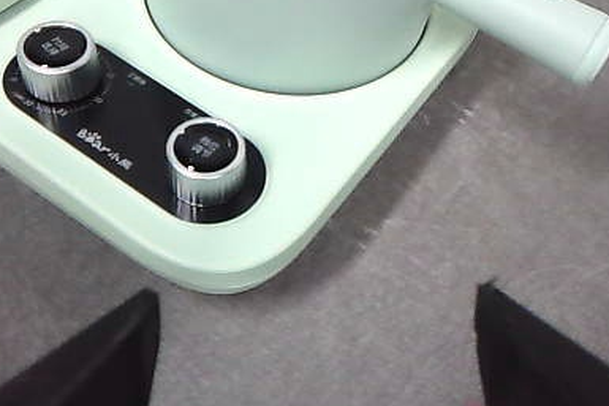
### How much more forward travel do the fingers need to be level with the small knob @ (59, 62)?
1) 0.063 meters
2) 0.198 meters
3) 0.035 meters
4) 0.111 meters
2

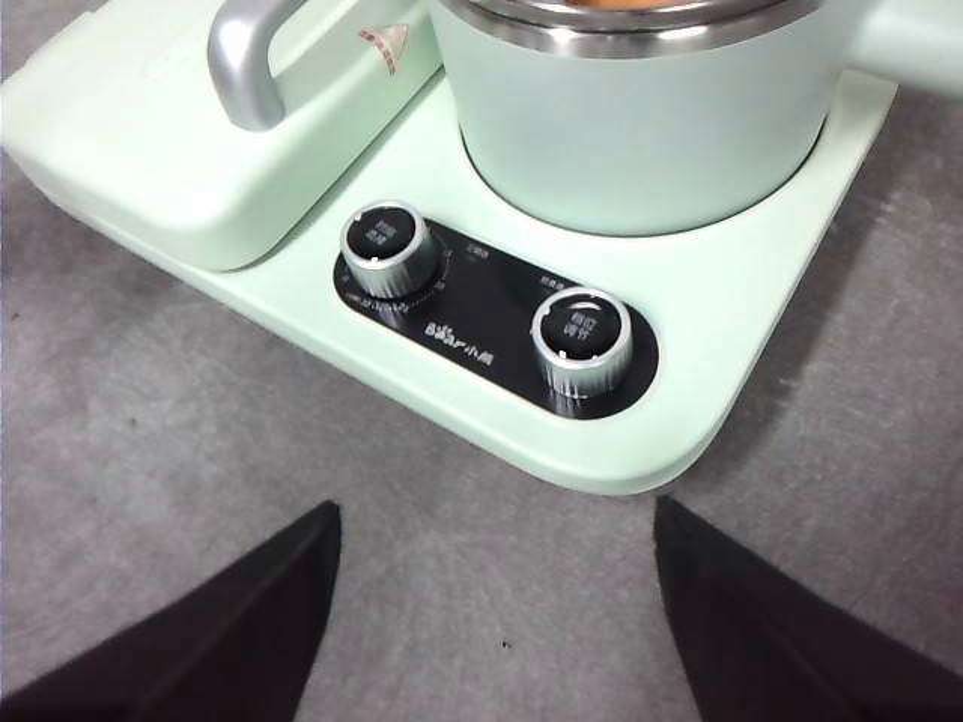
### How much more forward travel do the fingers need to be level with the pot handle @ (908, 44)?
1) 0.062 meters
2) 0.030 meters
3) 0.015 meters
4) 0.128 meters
4

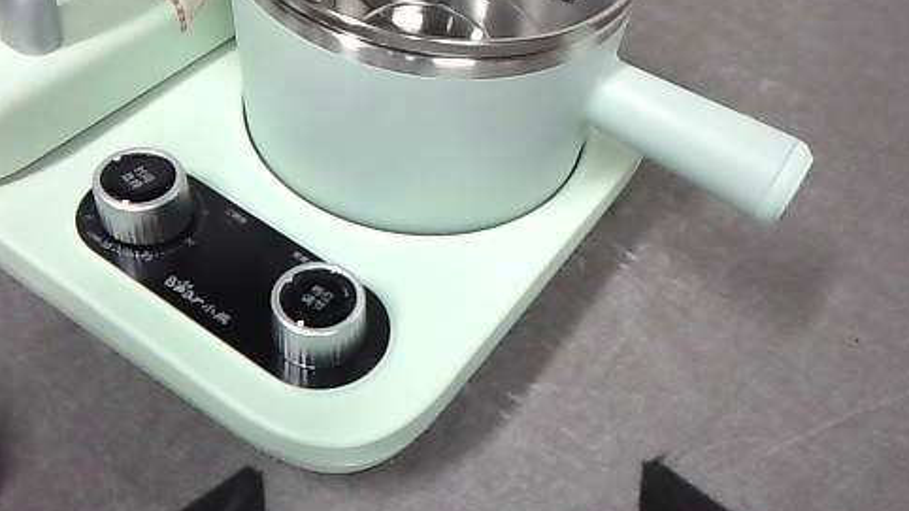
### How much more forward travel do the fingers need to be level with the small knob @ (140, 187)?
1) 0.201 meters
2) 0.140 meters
1

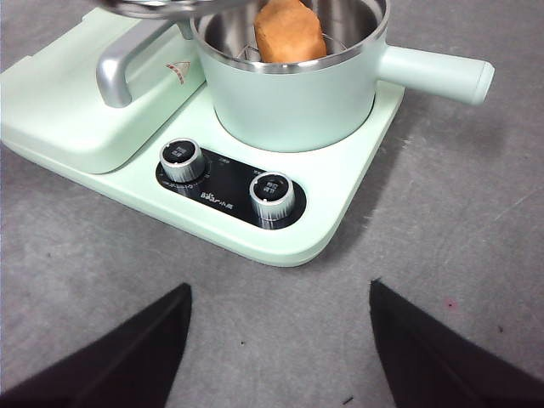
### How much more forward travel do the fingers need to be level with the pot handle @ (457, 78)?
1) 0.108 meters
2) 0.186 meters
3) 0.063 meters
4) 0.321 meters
2

